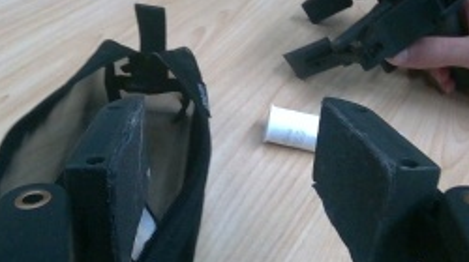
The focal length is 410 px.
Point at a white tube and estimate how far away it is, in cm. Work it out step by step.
Location: (291, 124)
Edges: (288, 146), (295, 111)
Span in the image = sqrt((295 - 288)**2 + (146 - 111)**2) = 36 px
Real span ~ 2.4 cm
Depth = focal length * real span / span in the image = 410 * 2.4 / 36 = 27.3 cm
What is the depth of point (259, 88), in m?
0.322
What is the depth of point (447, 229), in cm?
6.6
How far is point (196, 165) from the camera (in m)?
0.179
